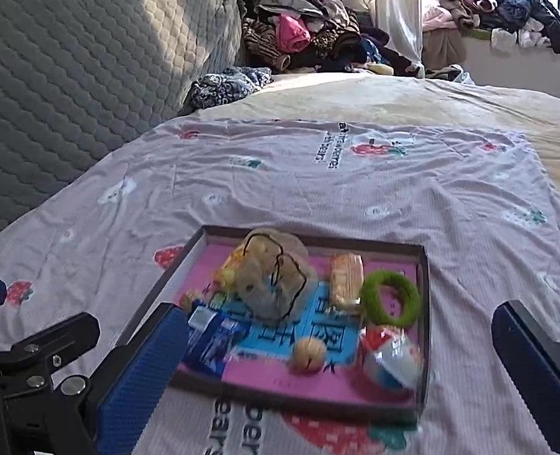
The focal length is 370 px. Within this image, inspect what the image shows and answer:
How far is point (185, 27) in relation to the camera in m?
1.222

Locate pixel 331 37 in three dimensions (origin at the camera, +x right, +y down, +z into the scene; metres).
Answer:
(0.243, -0.997, 1.741)

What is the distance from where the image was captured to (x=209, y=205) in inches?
23.82

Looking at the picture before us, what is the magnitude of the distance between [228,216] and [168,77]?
821mm

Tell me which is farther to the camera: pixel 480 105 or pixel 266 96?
pixel 266 96

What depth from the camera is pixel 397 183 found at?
0.595m

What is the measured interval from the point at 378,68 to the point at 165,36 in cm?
114.8

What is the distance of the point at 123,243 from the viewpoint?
541mm

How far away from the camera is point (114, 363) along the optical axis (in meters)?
0.085

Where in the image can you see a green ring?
[390,298]

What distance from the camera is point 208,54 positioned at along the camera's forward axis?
4.504ft

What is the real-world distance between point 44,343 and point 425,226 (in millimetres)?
488

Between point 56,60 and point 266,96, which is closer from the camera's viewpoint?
point 56,60

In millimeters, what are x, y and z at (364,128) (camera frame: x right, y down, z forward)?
(201, -240, 855)

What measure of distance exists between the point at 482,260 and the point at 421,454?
0.919ft

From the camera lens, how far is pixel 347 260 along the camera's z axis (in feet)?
1.403

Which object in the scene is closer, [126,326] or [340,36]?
[126,326]

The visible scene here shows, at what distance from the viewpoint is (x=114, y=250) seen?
0.529 metres

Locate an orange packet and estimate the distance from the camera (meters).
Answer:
[348,274], 0.409 meters

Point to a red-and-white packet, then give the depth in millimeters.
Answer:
[387,358], 287 millimeters
